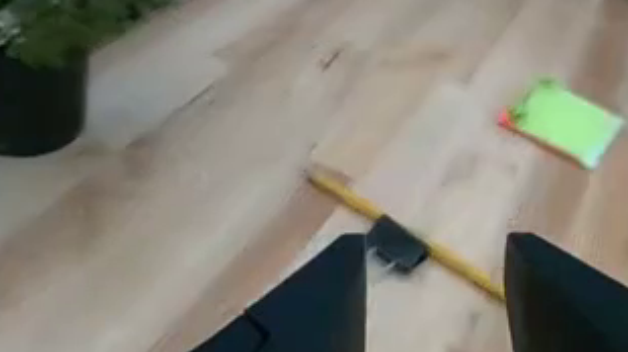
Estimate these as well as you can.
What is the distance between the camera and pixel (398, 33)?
22.0 in
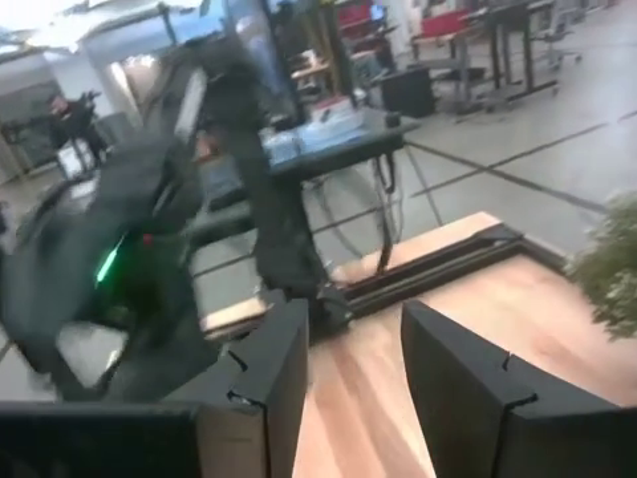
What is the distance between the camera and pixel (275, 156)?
45.1 in
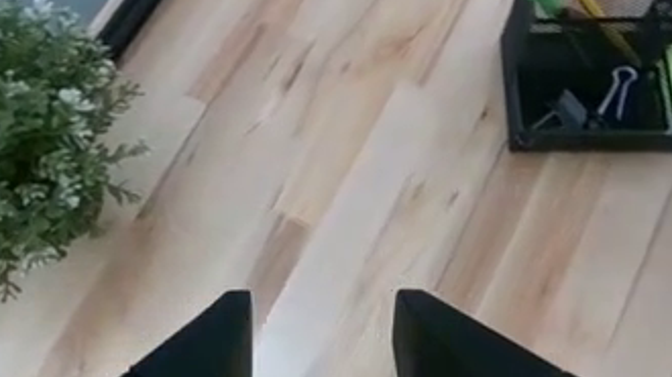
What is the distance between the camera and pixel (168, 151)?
21.0 in
